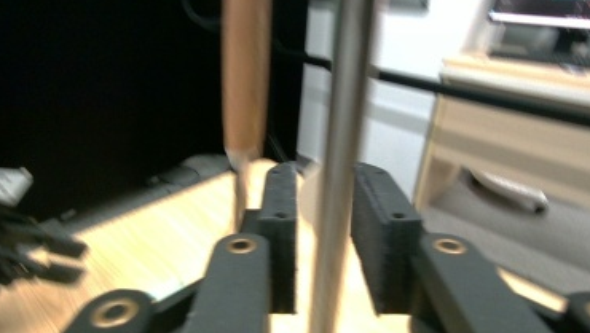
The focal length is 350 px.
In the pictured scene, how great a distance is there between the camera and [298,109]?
172.8 centimetres

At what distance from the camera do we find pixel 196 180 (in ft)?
5.935

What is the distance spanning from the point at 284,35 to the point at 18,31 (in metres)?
0.942

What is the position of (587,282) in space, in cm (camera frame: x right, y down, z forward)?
(111.8, 44.5, 130.9)

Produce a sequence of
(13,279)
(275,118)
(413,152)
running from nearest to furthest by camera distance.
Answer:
(13,279)
(413,152)
(275,118)

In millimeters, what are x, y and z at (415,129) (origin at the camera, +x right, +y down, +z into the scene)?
(529, -161, 1523)

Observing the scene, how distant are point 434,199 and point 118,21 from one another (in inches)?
65.04

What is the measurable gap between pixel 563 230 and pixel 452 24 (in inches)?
43.57

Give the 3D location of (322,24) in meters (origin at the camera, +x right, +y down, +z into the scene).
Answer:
(0.134, -0.682, 1.665)

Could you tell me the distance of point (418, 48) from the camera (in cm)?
139.8

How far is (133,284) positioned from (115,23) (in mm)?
1166

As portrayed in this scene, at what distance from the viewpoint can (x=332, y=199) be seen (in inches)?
6.65

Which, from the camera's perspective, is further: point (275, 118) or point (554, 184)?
point (275, 118)

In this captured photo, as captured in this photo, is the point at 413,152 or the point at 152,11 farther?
the point at 413,152

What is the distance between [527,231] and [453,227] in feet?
1.094

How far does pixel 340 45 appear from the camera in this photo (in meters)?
0.136

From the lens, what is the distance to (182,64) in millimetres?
1555

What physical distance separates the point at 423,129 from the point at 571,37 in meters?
0.720

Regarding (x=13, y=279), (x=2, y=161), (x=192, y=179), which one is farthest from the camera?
(x=192, y=179)

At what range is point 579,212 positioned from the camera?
174.1 cm

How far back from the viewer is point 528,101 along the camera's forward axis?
959 millimetres

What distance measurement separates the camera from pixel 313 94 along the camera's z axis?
1760 mm

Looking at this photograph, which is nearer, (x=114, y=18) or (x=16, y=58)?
(x=16, y=58)
